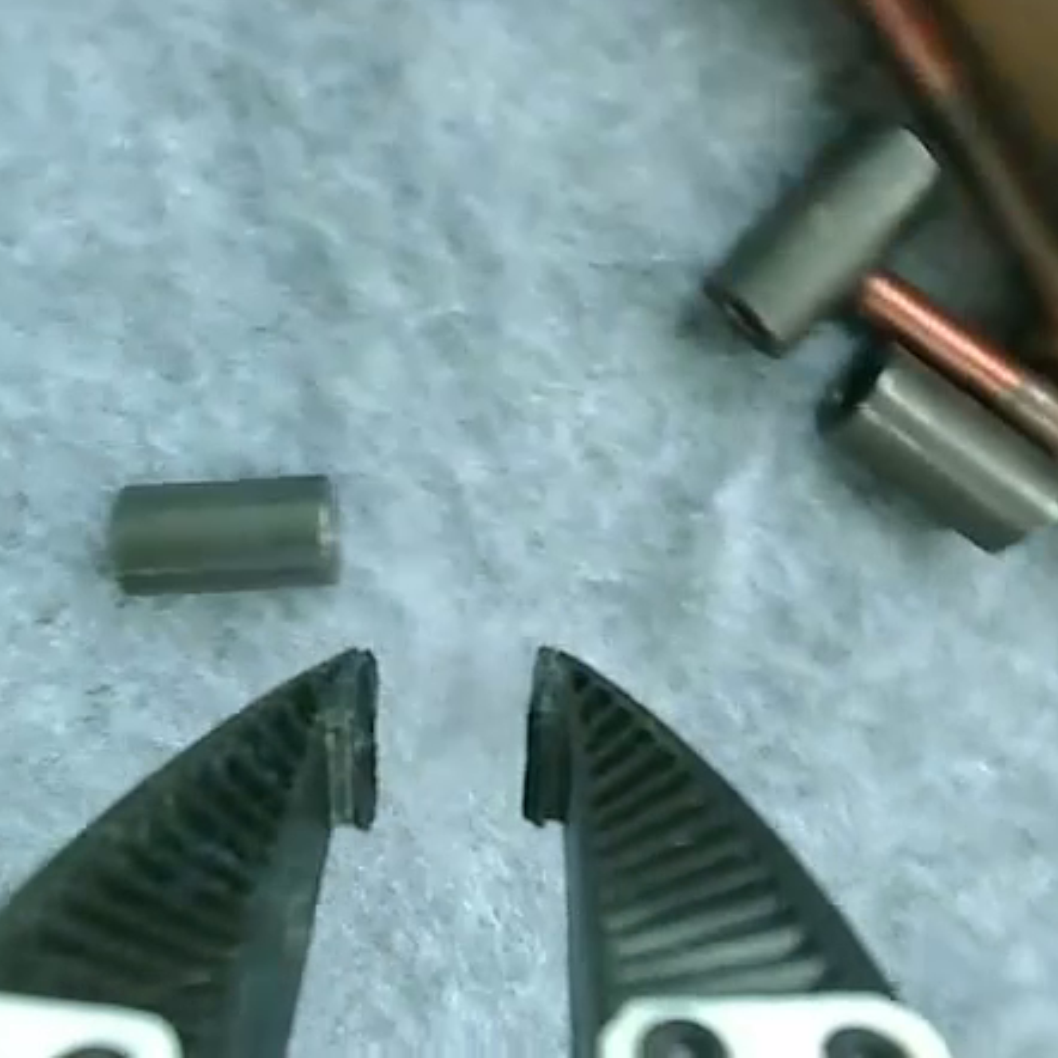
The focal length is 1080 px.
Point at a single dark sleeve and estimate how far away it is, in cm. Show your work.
Pixel: (223, 532)
Endpoints: (105, 542), (337, 529)
Size in pixels = √((337 − 105)² + (542 − 529)²) = 232 px
True size ≈ 3.7 cm
Depth = focal length × true size ÷ size in pixels = 1080 × 3.7 ÷ 232 = 17.2 cm
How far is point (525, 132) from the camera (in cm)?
16.8
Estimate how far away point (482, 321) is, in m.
0.17
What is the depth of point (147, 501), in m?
0.17
